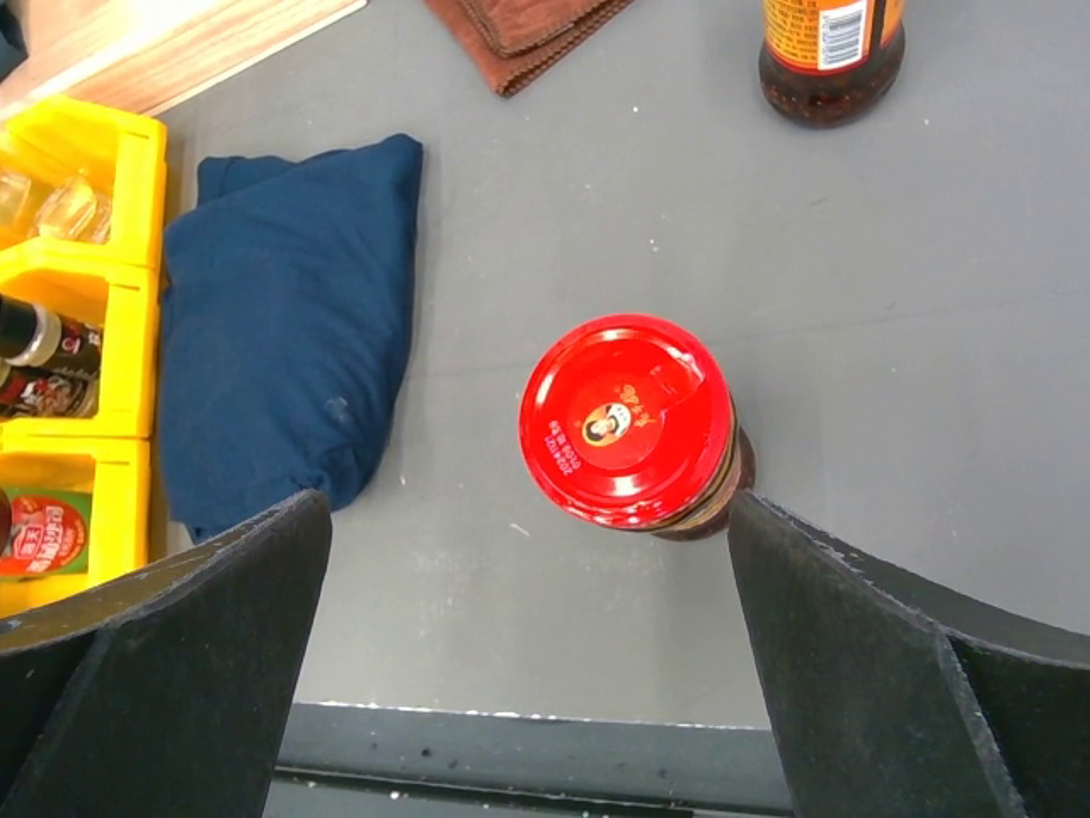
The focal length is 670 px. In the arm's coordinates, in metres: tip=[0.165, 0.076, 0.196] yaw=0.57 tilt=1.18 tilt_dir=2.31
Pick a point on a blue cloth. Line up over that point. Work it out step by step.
Blue cloth: pixel (290, 263)
Where the gripper would land: (599, 530)
Offset right in the image ~ -0.219 m
Offset up in the image ~ 0.176 m
Image right, in the arm's axes = (cos(yaw), sin(yaw)) = (cos(0.57), sin(0.57)) = (0.842, 0.540)
Image up, in the arm's axes = (-sin(yaw), cos(yaw)) = (-0.540, 0.842)
Move = offset right * image right + offset up * image up = -0.219 * (0.842, 0.540) + 0.176 * (-0.540, 0.842) = (-0.279, 0.030) m
New position = tip + move = (0.165, 0.076) + (-0.279, 0.030) = (-0.114, 0.106) m
Length of the move = sqrt((-0.279)**2 + 0.030**2) = 0.281 m
Lined up before the move (within 0.02 m)? 0.281 >= 0.02, so no
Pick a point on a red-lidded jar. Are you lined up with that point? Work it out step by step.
Red-lidded jar: pixel (634, 442)
Where the gripper would land: (599, 530)
Offset right in the image ~ 0.012 m
Offset up in the image ~ 0.024 m
Image right, in the arm's axes = (cos(yaw), sin(yaw)) = (cos(0.57), sin(0.57)) = (0.842, 0.540)
Image up, in the arm's axes = (-sin(yaw), cos(yaw)) = (-0.540, 0.842)
Move = offset right * image right + offset up * image up = 0.012 * (0.842, 0.540) + 0.024 * (-0.540, 0.842) = (-0.003, 0.027) m
New position = tip + move = (0.165, 0.076) + (-0.003, 0.027) = (0.162, 0.103) m
Length of the move = sqrt((-0.003)**2 + 0.027**2) = 0.027 m
Lined up (within 0.02 m)? 0.027 >= 0.02, so no
